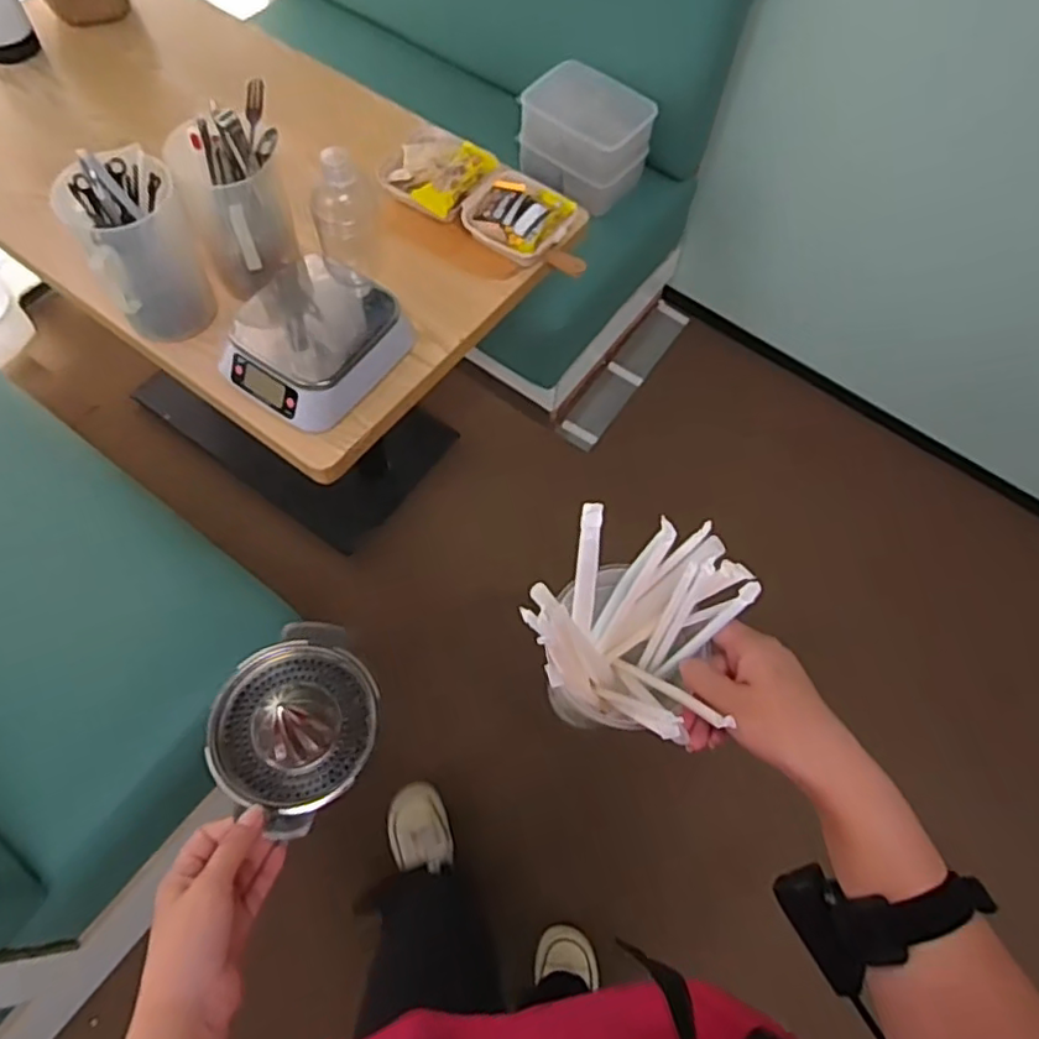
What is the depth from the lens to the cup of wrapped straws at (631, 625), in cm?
54.6
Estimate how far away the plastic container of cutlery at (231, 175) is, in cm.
91.3
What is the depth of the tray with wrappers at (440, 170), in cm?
108.9
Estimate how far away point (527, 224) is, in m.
1.053
